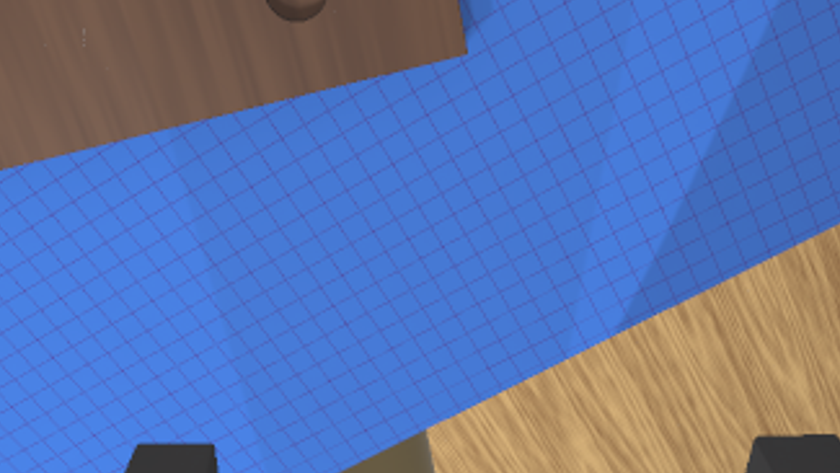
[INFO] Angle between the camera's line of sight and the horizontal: 65°
